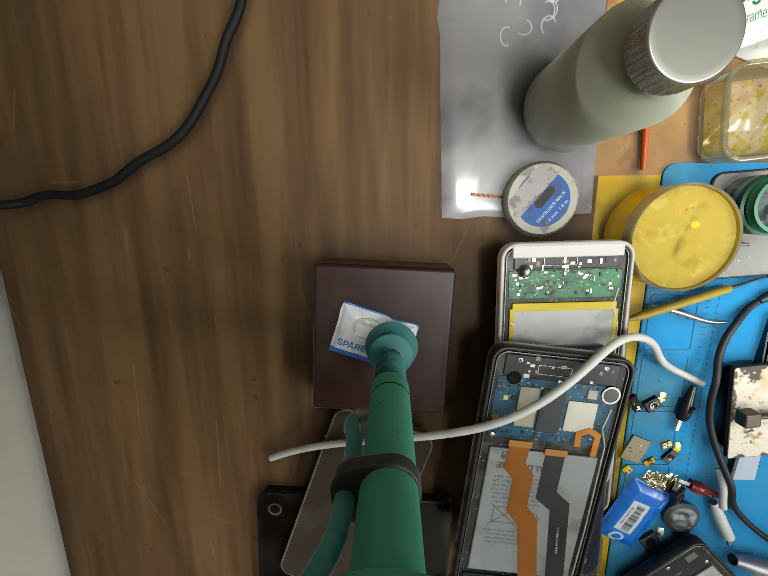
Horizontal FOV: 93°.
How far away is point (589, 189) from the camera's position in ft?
0.80

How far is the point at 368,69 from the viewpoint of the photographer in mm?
232

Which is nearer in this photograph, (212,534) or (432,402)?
(432,402)

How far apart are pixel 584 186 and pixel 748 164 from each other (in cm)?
10.4

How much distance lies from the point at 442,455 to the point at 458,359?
0.266 ft

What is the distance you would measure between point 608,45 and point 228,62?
212mm

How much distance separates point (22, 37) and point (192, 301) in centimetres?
19.4

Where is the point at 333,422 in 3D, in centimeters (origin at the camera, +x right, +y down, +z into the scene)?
(-3.6, 9.7, 26.4)

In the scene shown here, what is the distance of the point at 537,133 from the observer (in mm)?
224

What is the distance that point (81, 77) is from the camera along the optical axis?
9.30 inches

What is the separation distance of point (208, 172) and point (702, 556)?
46.2 cm

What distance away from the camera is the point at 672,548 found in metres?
0.29

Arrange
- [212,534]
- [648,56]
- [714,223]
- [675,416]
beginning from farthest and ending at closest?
[212,534] > [675,416] > [714,223] > [648,56]

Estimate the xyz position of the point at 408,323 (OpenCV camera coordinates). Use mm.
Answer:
(15, 22, 232)

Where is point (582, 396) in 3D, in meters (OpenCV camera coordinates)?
(0.118, 0.065, 0.218)

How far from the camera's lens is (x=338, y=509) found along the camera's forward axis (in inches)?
4.06

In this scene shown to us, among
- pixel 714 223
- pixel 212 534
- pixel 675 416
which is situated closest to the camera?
pixel 714 223

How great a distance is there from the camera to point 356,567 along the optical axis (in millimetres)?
81

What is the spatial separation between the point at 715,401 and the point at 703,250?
11.5 centimetres

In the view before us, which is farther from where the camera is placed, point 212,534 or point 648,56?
point 212,534

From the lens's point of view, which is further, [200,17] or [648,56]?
[200,17]

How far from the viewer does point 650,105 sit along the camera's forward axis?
158 mm

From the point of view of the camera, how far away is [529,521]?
23.4 cm
